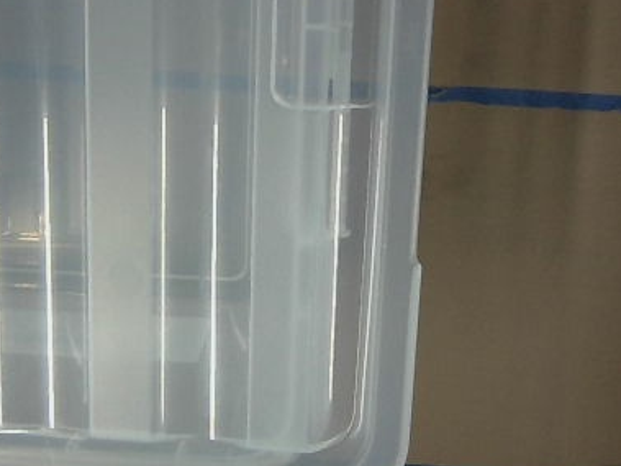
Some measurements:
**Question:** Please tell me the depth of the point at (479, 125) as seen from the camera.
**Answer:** around 44.3 centimeters

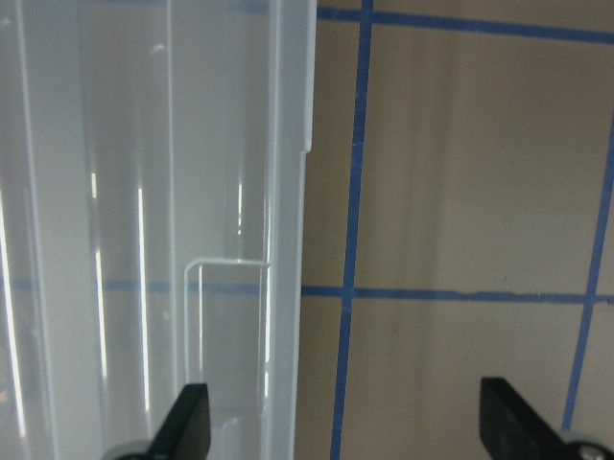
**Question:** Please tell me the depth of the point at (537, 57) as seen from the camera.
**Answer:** around 38.2 centimeters

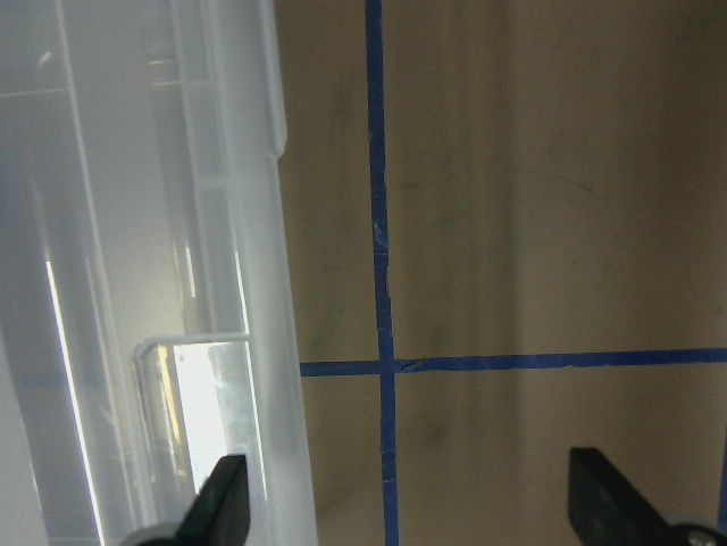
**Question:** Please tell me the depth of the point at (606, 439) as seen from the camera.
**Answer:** around 36.2 centimeters

